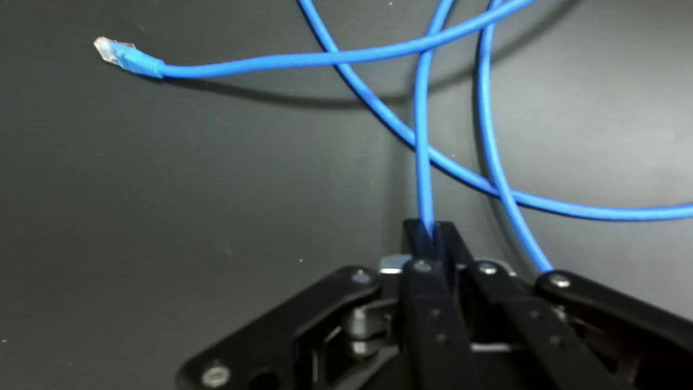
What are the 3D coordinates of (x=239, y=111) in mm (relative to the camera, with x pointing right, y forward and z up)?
(-59, 245, 46)

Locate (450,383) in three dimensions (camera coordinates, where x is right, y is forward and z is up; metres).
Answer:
(0.018, 0.074, -0.032)

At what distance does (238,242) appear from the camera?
23.9cm

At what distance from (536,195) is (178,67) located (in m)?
0.202

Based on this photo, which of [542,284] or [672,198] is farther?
[672,198]

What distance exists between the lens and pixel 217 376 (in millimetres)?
84

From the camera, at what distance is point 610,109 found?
0.705ft

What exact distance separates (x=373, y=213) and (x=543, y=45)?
121 millimetres

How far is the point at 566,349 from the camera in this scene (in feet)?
0.283

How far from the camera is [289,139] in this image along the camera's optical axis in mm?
239

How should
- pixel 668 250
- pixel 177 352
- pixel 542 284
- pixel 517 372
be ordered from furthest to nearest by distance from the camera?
pixel 177 352
pixel 668 250
pixel 542 284
pixel 517 372

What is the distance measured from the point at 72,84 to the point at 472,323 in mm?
262

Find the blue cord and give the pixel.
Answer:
(422,121)

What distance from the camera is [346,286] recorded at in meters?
0.115

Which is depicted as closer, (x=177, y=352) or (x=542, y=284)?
(x=542, y=284)

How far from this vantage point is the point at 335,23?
24.1 centimetres

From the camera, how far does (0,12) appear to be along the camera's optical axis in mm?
275

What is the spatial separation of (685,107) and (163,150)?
0.270 metres
